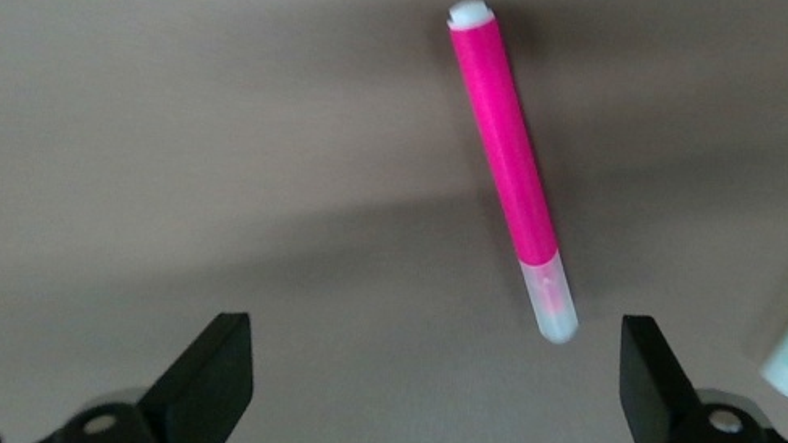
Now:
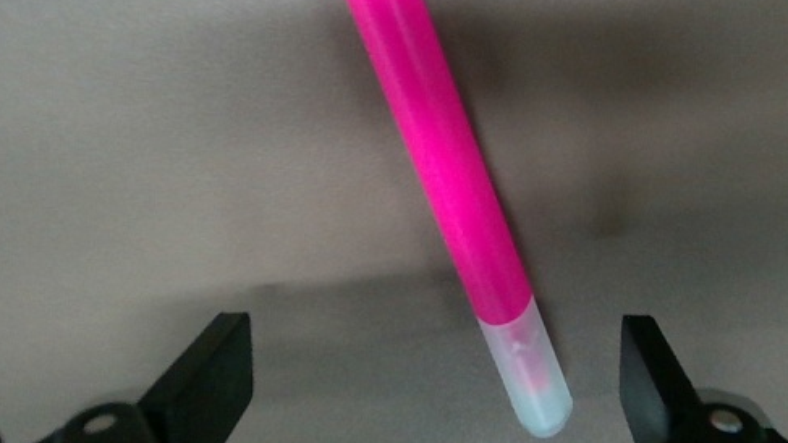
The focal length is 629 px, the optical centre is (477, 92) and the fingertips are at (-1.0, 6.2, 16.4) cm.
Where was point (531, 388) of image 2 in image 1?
[551, 310]
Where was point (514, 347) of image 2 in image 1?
[544, 282]
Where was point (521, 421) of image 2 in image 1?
[543, 332]
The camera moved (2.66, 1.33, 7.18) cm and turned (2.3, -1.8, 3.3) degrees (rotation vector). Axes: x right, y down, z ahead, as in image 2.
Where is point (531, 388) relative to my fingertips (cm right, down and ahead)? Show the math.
Match in image 1: (551, 310)
Lens distortion: small
Without the rotation = (551, 310) rotated by (-2.3, 1.8, -3.3) degrees = (586, 334)
Shift in x = 586 - 531 = 55 px
Pixels from centre = 586 - 477 = 109 px
Depth = (focal length * move right - pixels from centre * move ahead) / shift = (629 * 2.66 - 109 * 7.18) / 55 = (1673.14 - 782.62) / 55 = 890.52 / 55 = 16.2 cm
Right of the camera = (x - centre x) * depth / focal length = (531 - 477) * 16.2 / 629 = 1.4 cm
Down from the camera = (y - centre y) * depth / focal length = (388 - 92) * 16.2 / 629 = 7.6 cm
From the fingertips = (right, down, depth) - fingertips = (1.4, 7.6, 16.2) - (-1.0, 6.2, 16.4) = (2.4, 1.4, -0.2) cm
Is that point where the fingertips would close? maybe
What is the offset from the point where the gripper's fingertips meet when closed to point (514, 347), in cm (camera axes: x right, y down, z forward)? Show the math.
Match in image 1: (544, 282)
Lens distortion: small
Without the rotation = (544, 282) rotated by (-2.3, 1.8, -3.3) degrees = (577, 306)
Shift in x = 577 - 514 = 63 px
Pixels from centre = 577 - 477 = 100 px
Depth = (focal length * move right - pixels from centre * move ahead) / shift = (629 * 2.66 - 100 * 7.18) / 63 = (1673.14 - 718) / 63 = 955.14 / 63 = 15.2 cm
Right of the camera = (x - centre x) * depth / focal length = (514 - 477) * 15.2 / 629 = 0.9 cm
Down from the camera = (y - centre y) * depth / focal length = (347 - 92) * 15.2 / 629 = 6.2 cm
From the fingertips = (right, down, depth) - fingertips = (0.9, 6.2, 15.2) - (-1.0, 6.2, 16.4) = (1.9, 0.0, -1.2) cm
Is that point where the fingertips would close? yes
